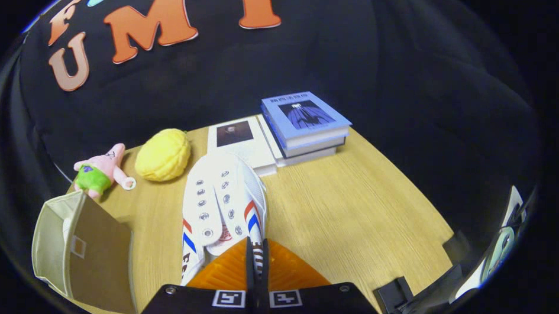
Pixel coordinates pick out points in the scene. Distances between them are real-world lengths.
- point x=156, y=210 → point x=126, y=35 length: 77.8 cm.
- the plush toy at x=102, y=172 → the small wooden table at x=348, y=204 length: 68.1 cm.
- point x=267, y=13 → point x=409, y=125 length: 84.2 cm.
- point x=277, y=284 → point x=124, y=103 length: 92.6 cm.
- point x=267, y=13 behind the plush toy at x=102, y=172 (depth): 14.2 cm.
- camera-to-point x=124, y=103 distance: 61.8 cm.
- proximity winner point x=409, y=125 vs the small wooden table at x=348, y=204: The small wooden table at x=348, y=204.
